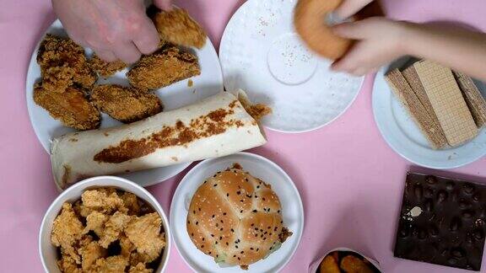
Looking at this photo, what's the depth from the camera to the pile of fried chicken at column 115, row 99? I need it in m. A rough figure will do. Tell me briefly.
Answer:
0.93 m from the camera.
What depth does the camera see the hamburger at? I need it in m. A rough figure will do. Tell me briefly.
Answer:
Around 0.91 m.
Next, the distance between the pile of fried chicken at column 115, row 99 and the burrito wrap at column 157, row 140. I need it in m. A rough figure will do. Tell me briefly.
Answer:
Roughly 0.07 m.
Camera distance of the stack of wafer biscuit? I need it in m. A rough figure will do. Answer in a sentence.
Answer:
It's roughly 0.96 m from the lens.
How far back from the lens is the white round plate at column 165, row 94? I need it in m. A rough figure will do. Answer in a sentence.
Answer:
I'd estimate 0.96 m.
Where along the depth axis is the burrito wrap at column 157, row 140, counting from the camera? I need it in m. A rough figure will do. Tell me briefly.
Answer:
0.92 m.
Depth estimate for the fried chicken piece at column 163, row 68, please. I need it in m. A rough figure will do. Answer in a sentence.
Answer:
It's roughly 0.93 m from the lens.
